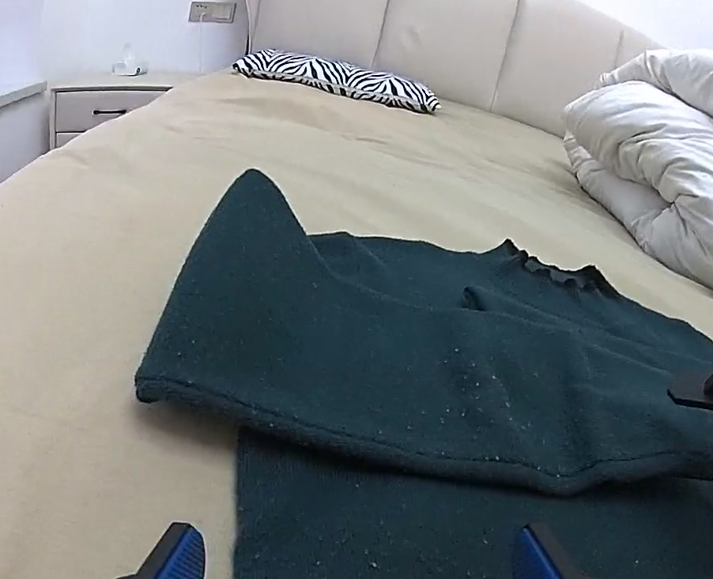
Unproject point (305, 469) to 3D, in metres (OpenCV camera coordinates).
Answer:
(-0.018, 0.064, 0.163)

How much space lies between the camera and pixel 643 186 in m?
0.754

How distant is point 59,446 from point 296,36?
65.63 inches

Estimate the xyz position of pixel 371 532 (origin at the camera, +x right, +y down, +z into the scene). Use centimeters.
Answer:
(0.5, 7.9, 14.5)

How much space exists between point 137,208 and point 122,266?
0.308 feet

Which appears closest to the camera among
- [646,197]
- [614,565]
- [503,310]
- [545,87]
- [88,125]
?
[614,565]

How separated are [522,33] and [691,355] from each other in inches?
62.11

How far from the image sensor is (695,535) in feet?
0.546

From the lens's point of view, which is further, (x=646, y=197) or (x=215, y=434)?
(x=646, y=197)

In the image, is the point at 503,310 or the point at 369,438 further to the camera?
the point at 503,310

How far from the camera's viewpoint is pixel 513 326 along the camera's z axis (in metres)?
0.270

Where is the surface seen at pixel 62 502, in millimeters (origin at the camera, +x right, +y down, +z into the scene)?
(-102, 67, 131)

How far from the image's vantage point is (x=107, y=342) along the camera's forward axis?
20.7 cm

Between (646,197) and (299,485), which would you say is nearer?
(299,485)

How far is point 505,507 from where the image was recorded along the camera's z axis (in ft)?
0.539

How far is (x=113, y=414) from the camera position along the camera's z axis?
17.1cm

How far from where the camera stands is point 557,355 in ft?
0.835

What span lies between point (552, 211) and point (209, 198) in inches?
18.73

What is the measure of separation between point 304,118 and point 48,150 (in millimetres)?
1227

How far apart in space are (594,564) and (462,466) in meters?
0.067

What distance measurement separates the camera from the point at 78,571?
113mm

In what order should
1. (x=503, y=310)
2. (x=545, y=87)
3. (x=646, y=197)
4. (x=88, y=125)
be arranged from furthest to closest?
(x=545, y=87) → (x=88, y=125) → (x=646, y=197) → (x=503, y=310)

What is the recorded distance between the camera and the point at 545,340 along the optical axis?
264mm
